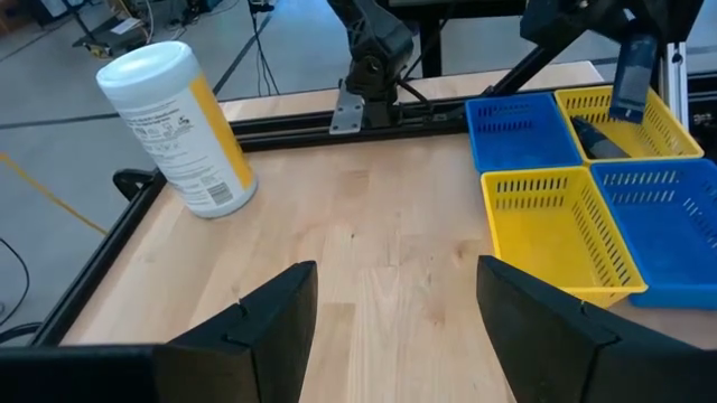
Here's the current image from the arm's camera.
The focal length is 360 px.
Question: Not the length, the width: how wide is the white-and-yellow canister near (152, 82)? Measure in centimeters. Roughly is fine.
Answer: I'd estimate 10 cm.

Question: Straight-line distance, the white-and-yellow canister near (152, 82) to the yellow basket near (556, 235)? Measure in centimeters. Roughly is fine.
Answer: My estimate is 46 cm.

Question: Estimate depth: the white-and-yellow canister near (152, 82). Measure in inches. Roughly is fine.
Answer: 15 in from the camera.

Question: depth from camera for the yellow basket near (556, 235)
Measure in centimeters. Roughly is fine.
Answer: 40 cm.

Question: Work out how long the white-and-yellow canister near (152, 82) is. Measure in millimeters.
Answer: Looks like 223 mm.

